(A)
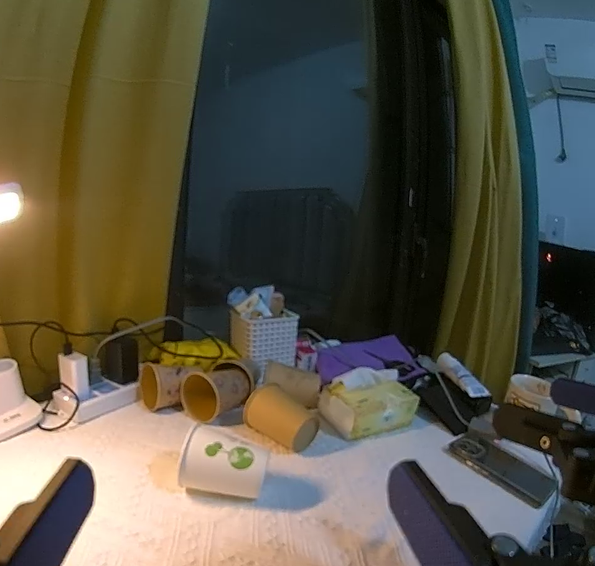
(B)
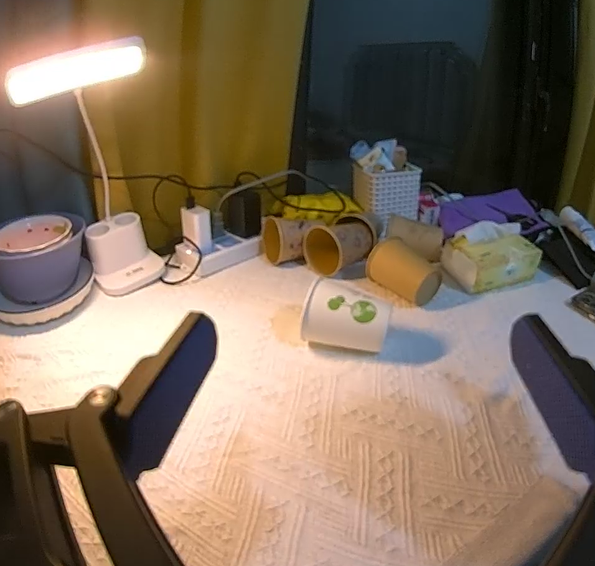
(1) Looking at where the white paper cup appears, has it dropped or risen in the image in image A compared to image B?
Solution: Dropped.
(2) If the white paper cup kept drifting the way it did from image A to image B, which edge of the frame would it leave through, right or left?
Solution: Right.
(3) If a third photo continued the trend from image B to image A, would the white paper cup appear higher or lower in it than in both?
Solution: Lower.
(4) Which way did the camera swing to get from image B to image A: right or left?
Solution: Right.
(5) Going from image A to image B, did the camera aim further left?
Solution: Yes.
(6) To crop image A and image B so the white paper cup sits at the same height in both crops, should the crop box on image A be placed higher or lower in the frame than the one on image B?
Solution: Lower.
